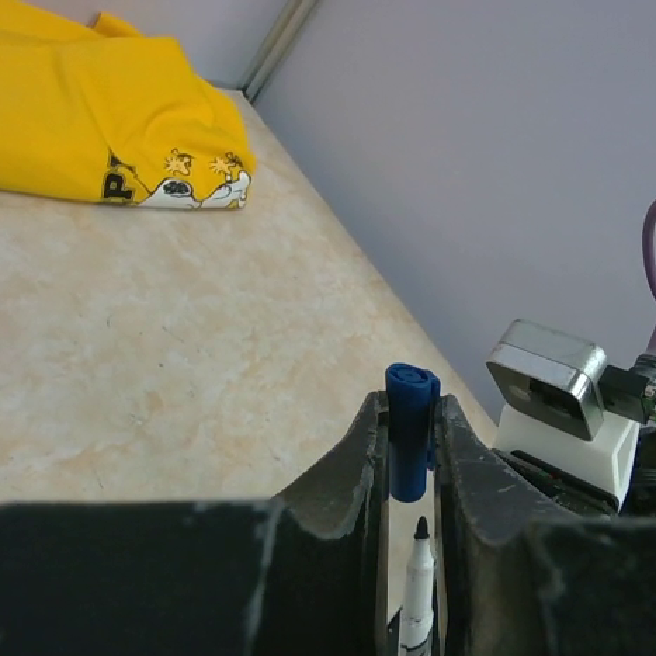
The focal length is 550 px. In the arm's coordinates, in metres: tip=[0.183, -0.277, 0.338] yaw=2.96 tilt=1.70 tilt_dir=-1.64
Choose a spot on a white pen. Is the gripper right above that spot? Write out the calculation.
White pen: pixel (415, 618)
Spot straight below the gripper: (415, 408)
Error right in the picture ≈ 0.034 m
Error up in the picture ≈ -0.032 m
Picture right, in the arm's axes = (cos(yaw), sin(yaw)) = (cos(2.96), sin(2.96)) = (-0.984, 0.181)
Picture up, in the arm's axes = (-sin(yaw), cos(yaw)) = (-0.181, -0.984)
Move = error right × picture right + error up × picture up = 0.034 × (-0.984, 0.181) + (-0.032) × (-0.181, -0.984) = (-0.028, 0.038) m
New position = tip + move = (0.183, -0.277) + (-0.028, 0.038) = (0.155, -0.239) m
Distance to move = √((-0.028)² + 0.038²) = 0.047 m
Lined up (within 0.02 m)? 0.047 ≥ 0.02, so no
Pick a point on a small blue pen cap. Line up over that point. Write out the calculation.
Small blue pen cap: pixel (412, 386)
Spot straight below the gripper: (415, 408)
Error right in the picture ≈ -0.008 m
Error up in the picture ≈ -0.005 m (measured in the arm's xy plane; from this camera angle, the point appears above the landing spot)
Picture right, in the arm's axes = (cos(yaw), sin(yaw)) = (cos(2.96), sin(2.96)) = (-0.984, 0.181)
Picture up, in the arm's axes = (-sin(yaw), cos(yaw)) = (-0.181, -0.984)
Move = error right × picture right + error up × picture up = -0.008 × (-0.984, 0.181) + (-0.005) × (-0.181, -0.984) = (0.009, 0.003) m
New position = tip + move = (0.183, -0.277) + (0.009, 0.003) = (0.192, -0.274) m
Distance to move = √(0.009² + 0.003²) = 0.009 m
Lined up already (within 0.02 m)? 0.009 < 0.02, so yes
